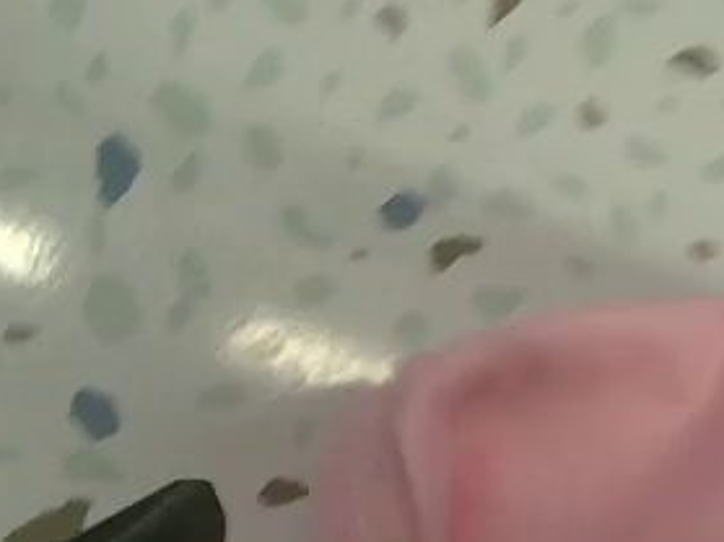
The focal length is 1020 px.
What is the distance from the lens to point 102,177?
1.095 ft

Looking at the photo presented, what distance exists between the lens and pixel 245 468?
0.323 meters

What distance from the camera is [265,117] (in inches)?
13.53

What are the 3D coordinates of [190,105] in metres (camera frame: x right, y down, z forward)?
(-0.053, -0.053, 0.342)

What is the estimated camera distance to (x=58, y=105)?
0.336 meters

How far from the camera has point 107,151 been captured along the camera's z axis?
1.101 feet

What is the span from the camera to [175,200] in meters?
0.337

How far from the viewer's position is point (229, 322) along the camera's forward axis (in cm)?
33.2

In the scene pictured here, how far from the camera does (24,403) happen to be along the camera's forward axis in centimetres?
31.7

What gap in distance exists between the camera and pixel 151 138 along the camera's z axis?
0.339m

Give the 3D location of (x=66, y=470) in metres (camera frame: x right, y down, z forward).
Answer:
(-0.086, 0.059, 0.314)

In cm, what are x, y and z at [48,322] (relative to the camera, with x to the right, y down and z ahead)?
(-9.2, 1.6, 32.3)
